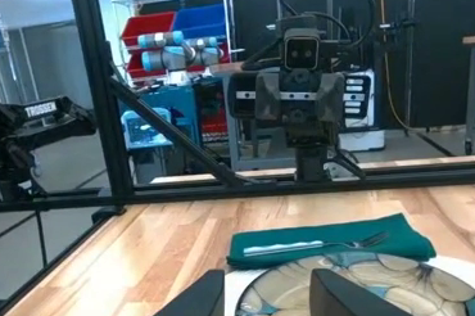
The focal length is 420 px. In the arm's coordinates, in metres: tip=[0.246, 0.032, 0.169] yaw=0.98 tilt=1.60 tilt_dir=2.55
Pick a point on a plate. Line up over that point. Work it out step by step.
Plate: at (423, 289)
Spot straight below the gripper: below the image
Offset right in the image ≈ 0.160 m
Offset up in the image ≈ 0.254 m
Image right, in the arm's axes = (cos(yaw), sin(yaw)) = (cos(0.98), sin(0.98)) = (0.557, 0.830)
Image up, in the arm's axes = (-sin(yaw), cos(yaw)) = (-0.830, 0.557)
Move = offset right · image right + offset up · image up = 0.160 · (0.557, 0.830) + 0.254 · (-0.830, 0.557) = (-0.122, 0.274) m
Goal = tip + move = (0.246, 0.032) + (-0.122, 0.274) = (0.124, 0.306) m
Distance to move = √((-0.122)² + 0.274²) = 0.300 m
Already lined up (within 0.02 m)? 0.300 ≥ 0.02, so no
